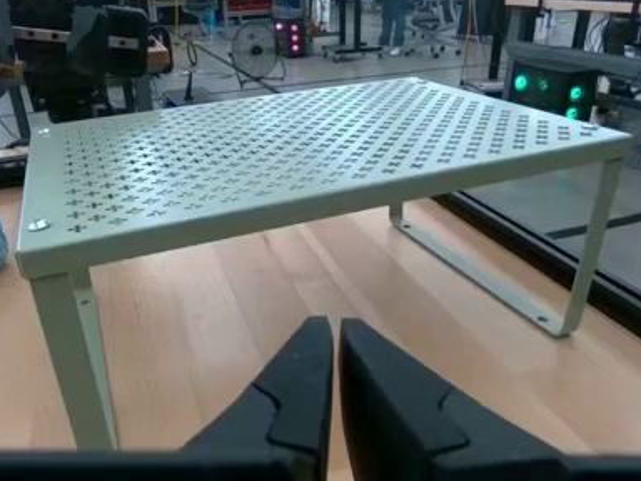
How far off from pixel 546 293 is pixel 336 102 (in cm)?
21.8

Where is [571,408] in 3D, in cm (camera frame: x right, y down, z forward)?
(14.2, 9.5, 31.3)

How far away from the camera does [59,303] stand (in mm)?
209

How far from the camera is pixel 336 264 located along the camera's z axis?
46.8 centimetres

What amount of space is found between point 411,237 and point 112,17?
1.130ft

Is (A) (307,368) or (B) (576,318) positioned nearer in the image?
(A) (307,368)

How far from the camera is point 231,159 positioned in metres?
0.295

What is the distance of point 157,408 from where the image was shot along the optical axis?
0.312 meters

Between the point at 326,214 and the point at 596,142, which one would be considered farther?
the point at 596,142

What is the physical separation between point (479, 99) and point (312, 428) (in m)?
0.386

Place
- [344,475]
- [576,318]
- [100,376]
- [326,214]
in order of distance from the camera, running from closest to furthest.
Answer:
[326,214] → [344,475] → [100,376] → [576,318]

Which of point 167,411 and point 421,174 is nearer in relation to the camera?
point 421,174

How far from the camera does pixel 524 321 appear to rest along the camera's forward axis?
389mm

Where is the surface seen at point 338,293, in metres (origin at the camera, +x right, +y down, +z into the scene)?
(0.013, 0.041, 0.426)

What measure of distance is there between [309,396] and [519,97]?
392.2 centimetres

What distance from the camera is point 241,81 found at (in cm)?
472.1

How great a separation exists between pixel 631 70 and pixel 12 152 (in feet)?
10.671

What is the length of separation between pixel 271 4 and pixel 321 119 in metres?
5.141

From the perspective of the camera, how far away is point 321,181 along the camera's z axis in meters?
0.258

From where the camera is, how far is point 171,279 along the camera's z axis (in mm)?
446

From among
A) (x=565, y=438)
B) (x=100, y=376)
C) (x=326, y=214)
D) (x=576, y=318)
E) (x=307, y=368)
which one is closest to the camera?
(x=307, y=368)

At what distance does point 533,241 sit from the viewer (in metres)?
0.465

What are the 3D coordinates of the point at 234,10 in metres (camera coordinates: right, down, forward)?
(-0.790, -2.092, 4.924)
